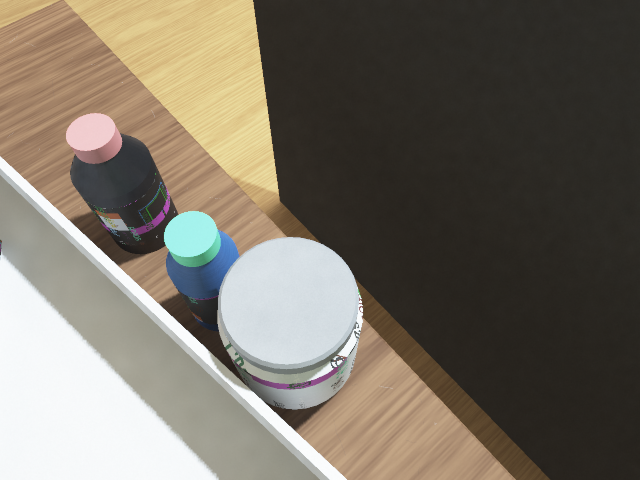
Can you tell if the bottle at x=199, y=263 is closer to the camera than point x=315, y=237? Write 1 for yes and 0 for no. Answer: 1
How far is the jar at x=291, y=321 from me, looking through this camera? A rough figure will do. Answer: approx. 28 cm
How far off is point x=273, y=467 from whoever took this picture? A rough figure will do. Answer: approx. 33 cm
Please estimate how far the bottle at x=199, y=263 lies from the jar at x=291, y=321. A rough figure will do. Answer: approx. 6 cm
